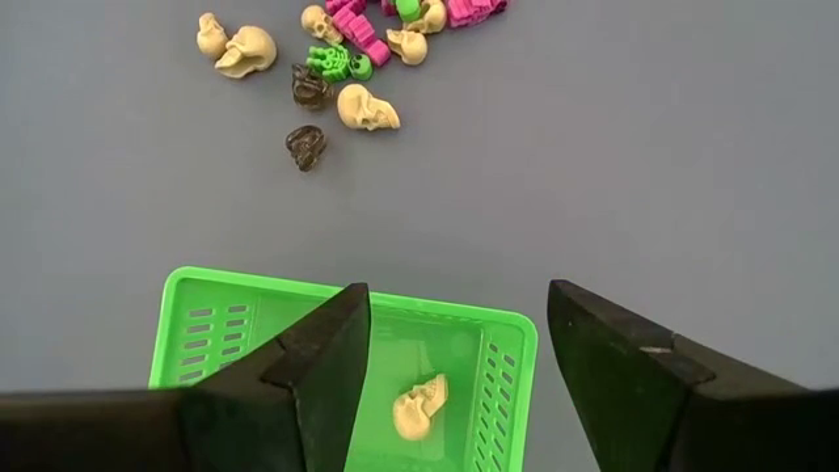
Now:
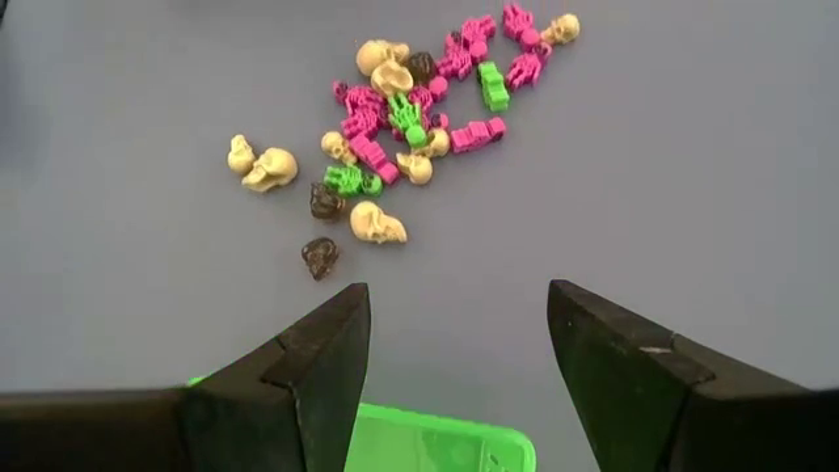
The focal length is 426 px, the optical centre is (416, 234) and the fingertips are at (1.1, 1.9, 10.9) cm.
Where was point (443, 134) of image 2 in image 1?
[439, 5]
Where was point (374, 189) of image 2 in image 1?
[362, 70]
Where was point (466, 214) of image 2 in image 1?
[464, 96]
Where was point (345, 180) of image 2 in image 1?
[330, 61]
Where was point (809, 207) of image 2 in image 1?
out of view
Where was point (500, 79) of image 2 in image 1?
out of view
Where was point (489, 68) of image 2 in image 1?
out of view
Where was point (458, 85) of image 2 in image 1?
out of view
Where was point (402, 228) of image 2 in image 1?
[394, 113]
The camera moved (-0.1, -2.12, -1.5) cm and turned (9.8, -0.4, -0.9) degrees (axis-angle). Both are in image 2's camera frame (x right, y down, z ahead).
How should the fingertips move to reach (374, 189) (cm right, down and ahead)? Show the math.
Same point in image 1: (362, 70)
Lens distortion: small
With the camera's turn undone = (362, 70) rotated by (-9.8, 0.4, 0.9) degrees = (369, 149)
Disparity in y = 149 - 189 = -40 px
Pixels from centre = 149 - 234 = -85 px
Depth = (focal length * move down - pixels from centre * move ahead) / disparity = (426 * (-2.12) - (-85) * (-1.5)) / (-40) = (-903.12 - 127.5) / (-40) = -1030.62 / (-40) = 25.8 cm
Right of the camera = (x - centre x) * depth / focal length = (374 - 416) * 25.8 / 426 = -2.5 cm
Down from the camera = (y - centre y) * depth / focal length = (189 - 234) * 25.8 / 426 = -2.7 cm
From the fingertips = (right, down, depth) - fingertips = (-2.5, -2.7, 25.8) - (1.1, 1.9, 10.9) = (-3.6, -4.6, 14.9) cm
Between the fingers? no
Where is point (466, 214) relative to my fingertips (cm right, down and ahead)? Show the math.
Same point in image 1: (464, 96)
Lens distortion: small
With the camera's turn undone = (464, 96) rotated by (-9.8, 0.4, 0.9) degrees = (467, 174)
Disparity in y = 174 - 214 = -40 px
Pixels from centre = 174 - 234 = -60 px
Depth = (focal length * move down - pixels from centre * move ahead) / disparity = (426 * (-2.12) - (-60) * (-1.5)) / (-40) = (-903.12 - 90) / (-40) = -993.12 / (-40) = 24.8 cm
Right of the camera = (x - centre x) * depth / focal length = (466 - 416) * 24.8 / 426 = 2.9 cm
Down from the camera = (y - centre y) * depth / focal length = (214 - 234) * 24.8 / 426 = -1.2 cm
From the fingertips = (right, down, depth) - fingertips = (2.9, -1.2, 24.8) - (1.1, 1.9, 10.9) = (1.8, -3.1, 13.9) cm
Between the fingers? no
